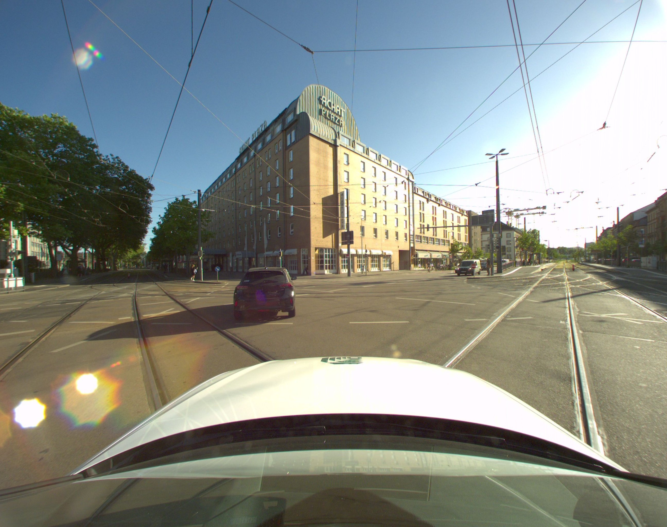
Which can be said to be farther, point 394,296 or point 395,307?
point 394,296

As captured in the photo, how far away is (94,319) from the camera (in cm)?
785

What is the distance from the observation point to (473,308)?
7930 millimetres

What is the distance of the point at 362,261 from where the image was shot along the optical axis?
39548 millimetres

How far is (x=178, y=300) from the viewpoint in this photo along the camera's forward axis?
1170cm

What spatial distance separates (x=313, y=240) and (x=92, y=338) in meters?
29.0

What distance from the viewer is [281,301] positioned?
6.48m

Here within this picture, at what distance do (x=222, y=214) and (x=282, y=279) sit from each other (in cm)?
6669

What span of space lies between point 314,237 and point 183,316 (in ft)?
88.7

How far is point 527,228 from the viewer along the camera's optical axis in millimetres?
48134

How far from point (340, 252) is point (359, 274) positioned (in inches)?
171

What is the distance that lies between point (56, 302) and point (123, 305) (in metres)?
5.12

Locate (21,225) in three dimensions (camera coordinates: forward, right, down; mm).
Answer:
(21679, -27539, -3163)

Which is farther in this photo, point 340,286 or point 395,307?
point 340,286

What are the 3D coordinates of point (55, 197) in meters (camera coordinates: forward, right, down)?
(24.74, -27.98, -6.31)

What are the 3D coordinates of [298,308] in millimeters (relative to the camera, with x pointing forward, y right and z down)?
(8637, -1356, 1596)

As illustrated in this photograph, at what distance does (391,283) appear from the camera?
17.9 meters

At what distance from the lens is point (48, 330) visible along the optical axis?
21.8 feet

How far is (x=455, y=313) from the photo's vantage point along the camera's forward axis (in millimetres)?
7241

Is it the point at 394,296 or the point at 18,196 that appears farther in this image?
the point at 18,196

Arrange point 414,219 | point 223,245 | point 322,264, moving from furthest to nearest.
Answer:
point 223,245, point 414,219, point 322,264

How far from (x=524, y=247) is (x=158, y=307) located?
2072 inches

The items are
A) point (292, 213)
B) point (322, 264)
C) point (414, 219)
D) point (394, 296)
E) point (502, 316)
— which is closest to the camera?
point (502, 316)
